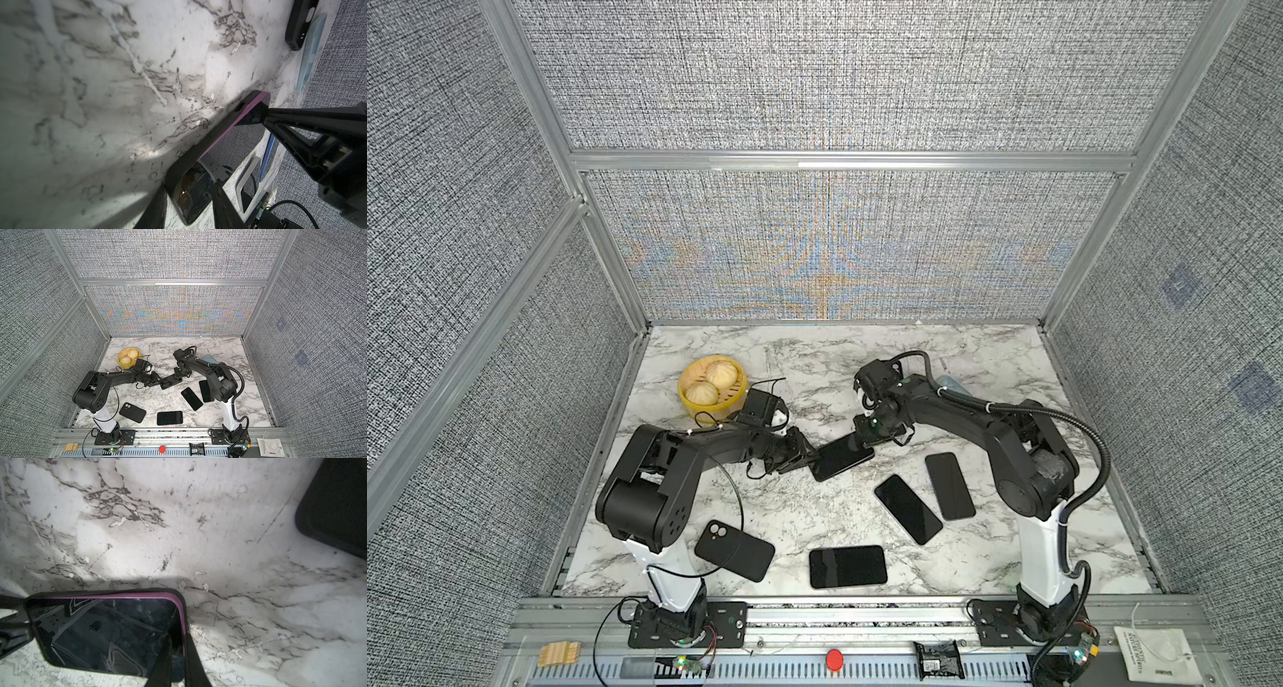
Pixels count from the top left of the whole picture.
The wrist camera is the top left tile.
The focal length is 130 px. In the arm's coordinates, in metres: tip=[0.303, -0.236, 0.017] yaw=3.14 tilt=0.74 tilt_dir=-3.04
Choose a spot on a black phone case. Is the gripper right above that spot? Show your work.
Black phone case: pixel (216, 132)
Going straight down, the gripper lands at: (185, 189)
Offset right in the image ≈ 0.042 m
Offset up in the image ≈ 0.027 m
Image right, in the arm's axes = (cos(yaw), sin(yaw)) = (cos(3.14), sin(3.14)) = (-1.000, 0.002)
Image up, in the arm's axes = (-sin(yaw), cos(yaw)) = (-0.002, -1.000)
Move = offset right × image right + offset up × image up = 0.042 × (-1.000, 0.002) + 0.027 × (-0.002, -1.000) = (-0.042, -0.027) m
New position = tip + move = (0.303, -0.236) + (-0.042, -0.027) = (0.261, -0.263) m
Length of the move = √((-0.042)² + (-0.027)²) = 0.050 m
Lined up (within 0.02 m)? 0.050 ≥ 0.02, so no
